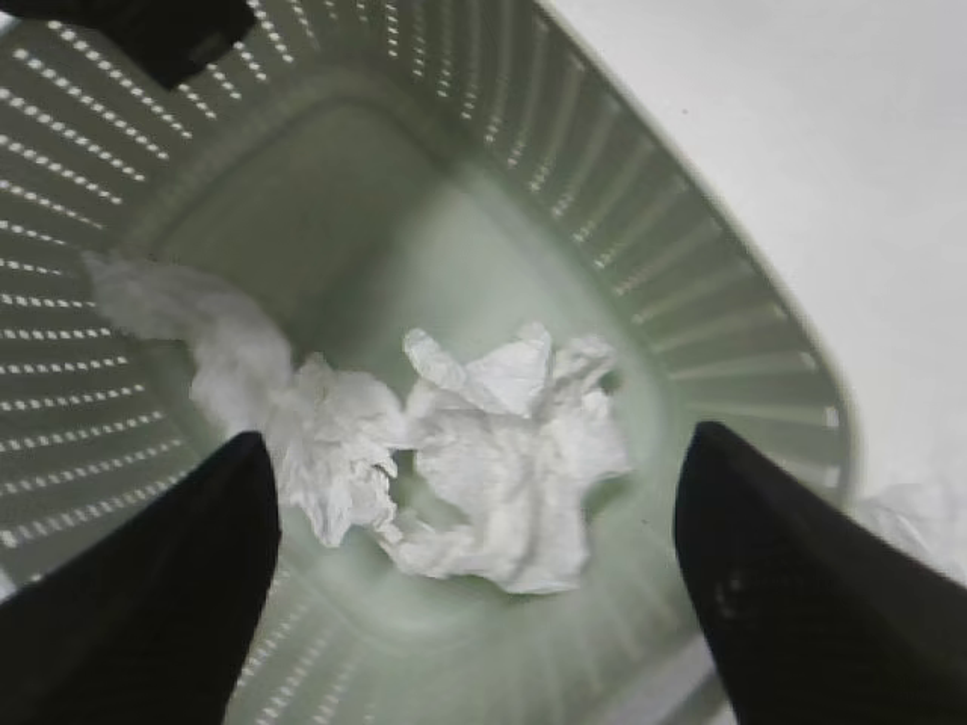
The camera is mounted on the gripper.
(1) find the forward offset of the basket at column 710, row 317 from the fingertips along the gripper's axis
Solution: 13.1 cm
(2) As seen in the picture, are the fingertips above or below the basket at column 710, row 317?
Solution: below
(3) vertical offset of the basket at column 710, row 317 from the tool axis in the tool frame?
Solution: down by 2.6 cm
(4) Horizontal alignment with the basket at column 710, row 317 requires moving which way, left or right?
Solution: right
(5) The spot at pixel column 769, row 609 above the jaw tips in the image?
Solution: no
